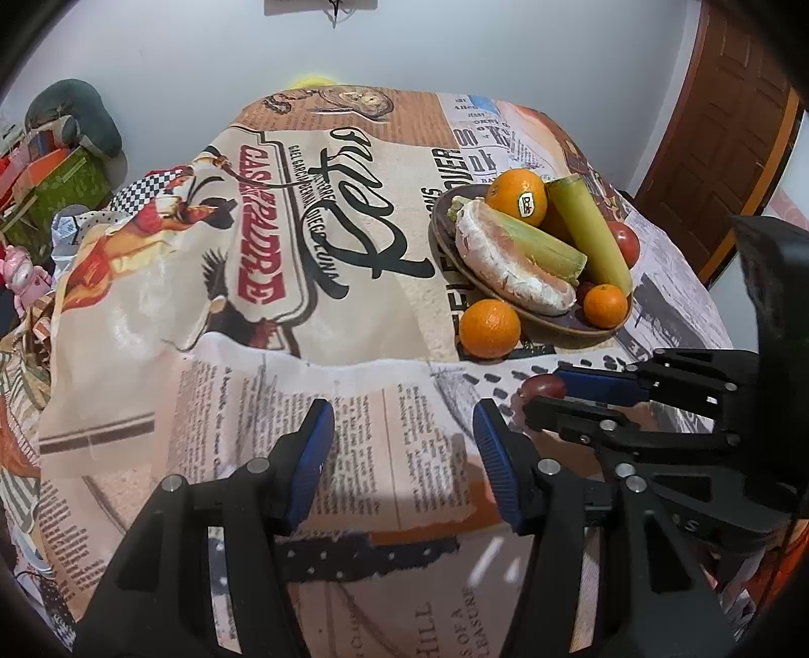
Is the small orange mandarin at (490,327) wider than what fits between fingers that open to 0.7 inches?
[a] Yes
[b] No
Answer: a
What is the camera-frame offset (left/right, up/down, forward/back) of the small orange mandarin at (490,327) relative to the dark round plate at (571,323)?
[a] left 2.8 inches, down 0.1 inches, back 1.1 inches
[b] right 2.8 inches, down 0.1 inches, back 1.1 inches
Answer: a
